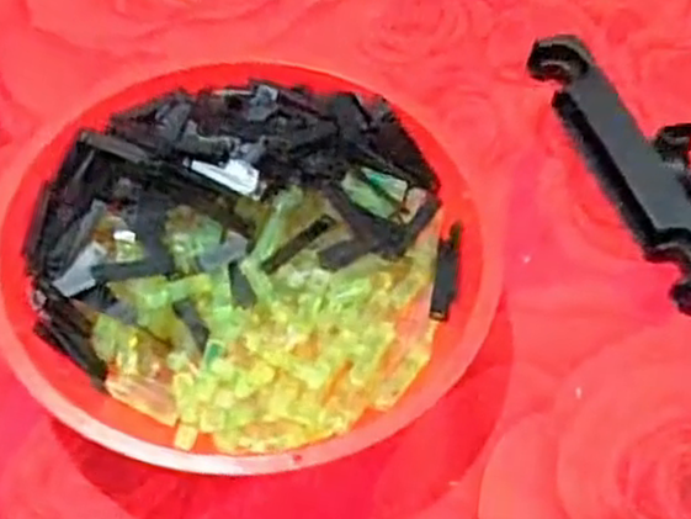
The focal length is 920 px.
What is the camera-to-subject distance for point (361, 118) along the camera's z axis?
0.507 metres

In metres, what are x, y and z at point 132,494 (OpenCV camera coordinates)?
(-0.106, 0.118, 0.448)

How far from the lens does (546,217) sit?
0.561m

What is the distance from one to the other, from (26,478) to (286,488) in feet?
0.434

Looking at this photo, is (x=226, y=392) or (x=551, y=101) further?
(x=551, y=101)

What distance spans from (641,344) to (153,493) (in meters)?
0.278

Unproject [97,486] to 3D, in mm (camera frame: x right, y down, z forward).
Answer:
(-124, 113, 447)

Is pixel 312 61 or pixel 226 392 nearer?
pixel 226 392

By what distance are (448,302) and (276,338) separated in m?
0.091

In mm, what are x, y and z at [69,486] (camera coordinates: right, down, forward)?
(-138, 114, 447)

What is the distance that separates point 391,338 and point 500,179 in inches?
5.70

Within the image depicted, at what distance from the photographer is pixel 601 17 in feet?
2.184

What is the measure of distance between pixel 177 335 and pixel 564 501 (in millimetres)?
213

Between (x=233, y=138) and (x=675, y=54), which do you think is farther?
(x=675, y=54)

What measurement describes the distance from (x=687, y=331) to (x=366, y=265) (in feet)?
0.619

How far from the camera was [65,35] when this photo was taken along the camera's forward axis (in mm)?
628

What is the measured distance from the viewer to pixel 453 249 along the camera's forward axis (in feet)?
1.585

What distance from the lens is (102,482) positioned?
448mm

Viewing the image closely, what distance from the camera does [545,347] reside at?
51.2cm

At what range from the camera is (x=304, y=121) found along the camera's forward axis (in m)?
0.500

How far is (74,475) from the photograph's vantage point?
45.1cm
